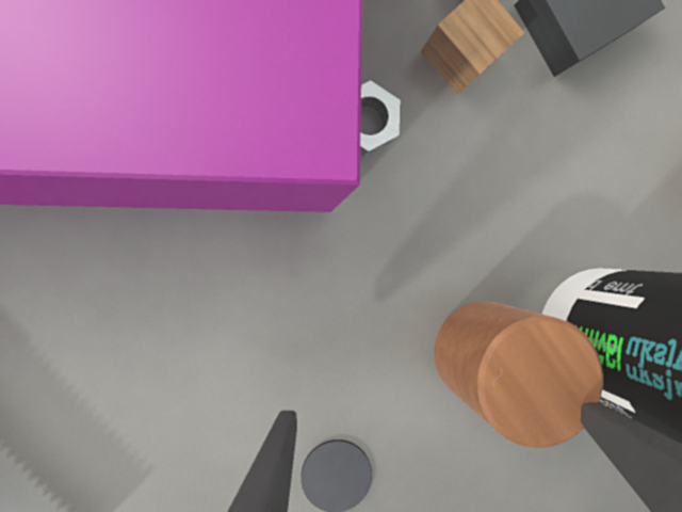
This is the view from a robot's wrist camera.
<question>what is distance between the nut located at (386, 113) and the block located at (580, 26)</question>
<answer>2.7in</answer>
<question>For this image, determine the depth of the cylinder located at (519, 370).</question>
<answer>4.9in</answer>
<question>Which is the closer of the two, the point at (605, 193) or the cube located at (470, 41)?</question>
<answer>the cube located at (470, 41)</answer>
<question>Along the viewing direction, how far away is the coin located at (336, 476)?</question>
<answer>6.3in</answer>
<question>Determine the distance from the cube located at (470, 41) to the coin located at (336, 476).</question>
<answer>5.7in</answer>
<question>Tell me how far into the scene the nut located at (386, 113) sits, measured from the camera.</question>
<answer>6.1in</answer>
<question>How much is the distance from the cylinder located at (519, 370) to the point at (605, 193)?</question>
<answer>3.3in</answer>
